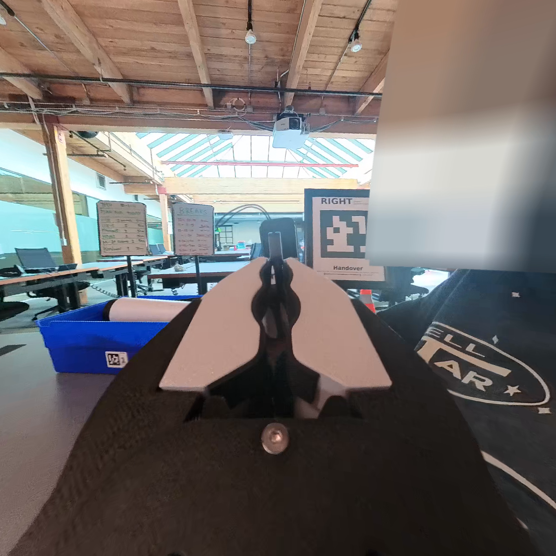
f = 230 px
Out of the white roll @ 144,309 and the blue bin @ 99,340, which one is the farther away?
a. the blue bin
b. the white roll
b

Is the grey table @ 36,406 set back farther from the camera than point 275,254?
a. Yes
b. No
a

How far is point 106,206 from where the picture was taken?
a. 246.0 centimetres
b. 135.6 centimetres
b

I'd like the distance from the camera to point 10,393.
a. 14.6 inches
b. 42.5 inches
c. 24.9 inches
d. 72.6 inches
a

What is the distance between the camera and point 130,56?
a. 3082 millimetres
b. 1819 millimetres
a

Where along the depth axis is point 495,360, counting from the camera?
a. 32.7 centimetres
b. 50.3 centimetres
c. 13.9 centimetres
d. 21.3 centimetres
d

